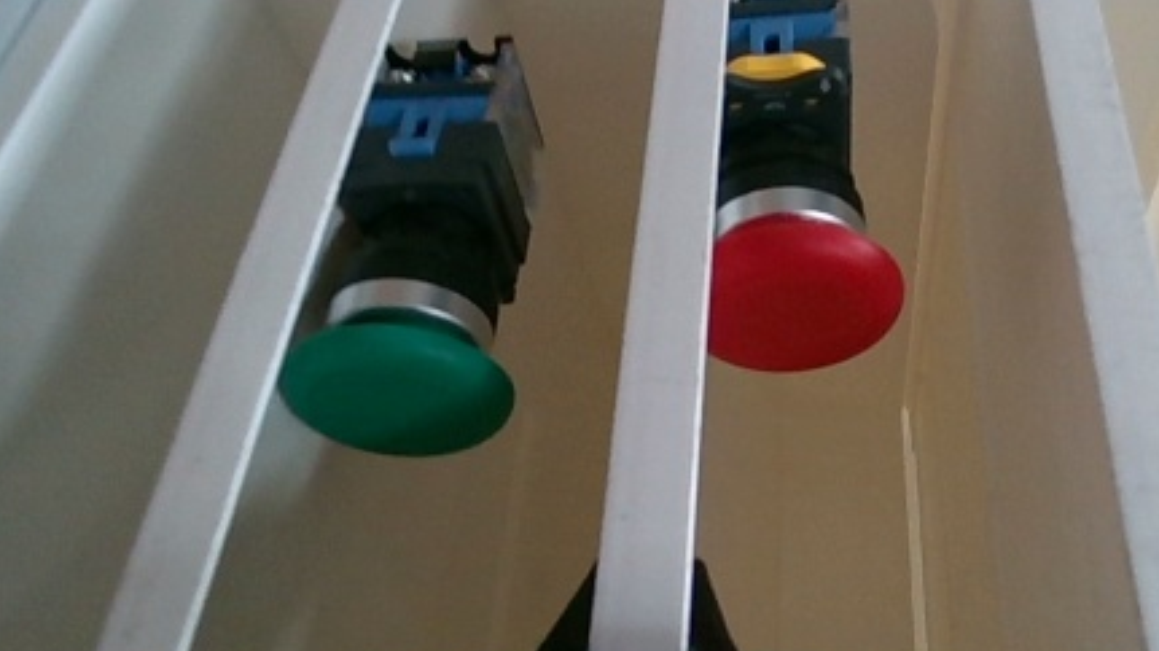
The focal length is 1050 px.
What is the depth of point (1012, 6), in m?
0.20
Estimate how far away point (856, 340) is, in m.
0.17
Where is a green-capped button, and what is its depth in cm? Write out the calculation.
Location: (388, 386)
Edges: (280, 374), (511, 393)
Span in pixels = √((511 - 280)² + (393 - 374)²) = 232 px
Physical span ≈ 3.6 cm
Depth = focal length × physical span / span in pixels = 1050 × 3.6 / 232 = 16.3 cm
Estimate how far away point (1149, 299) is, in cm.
15.1
